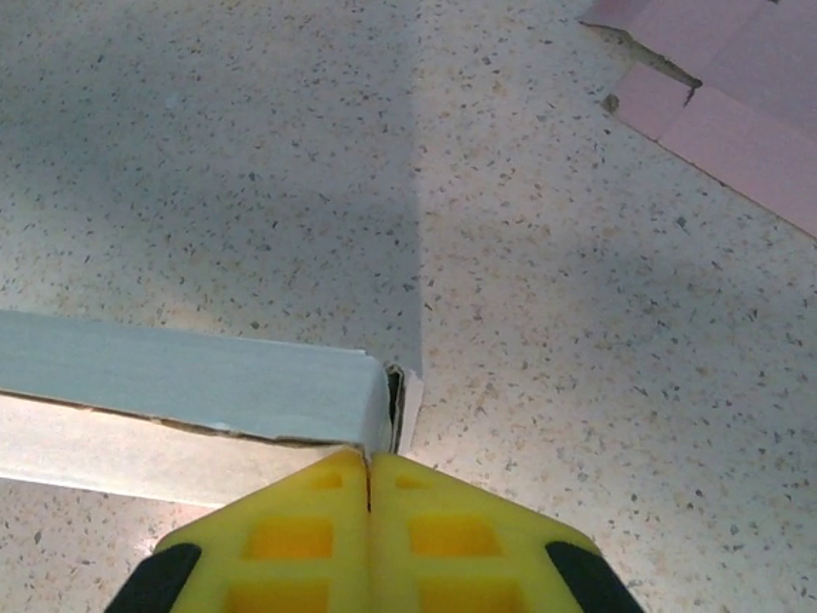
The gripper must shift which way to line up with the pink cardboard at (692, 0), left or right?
Right
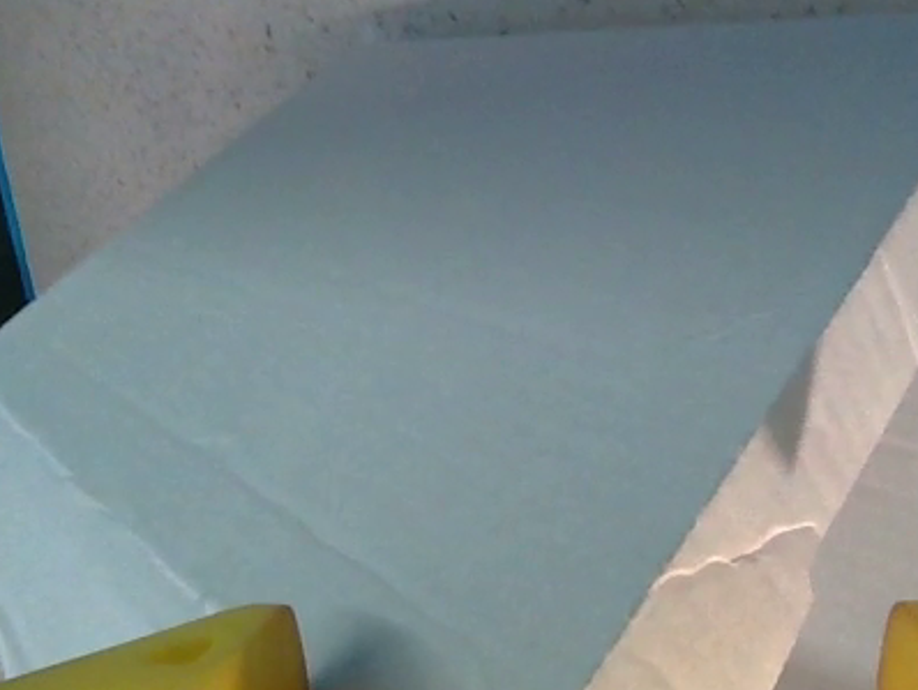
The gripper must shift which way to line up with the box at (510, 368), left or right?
Left
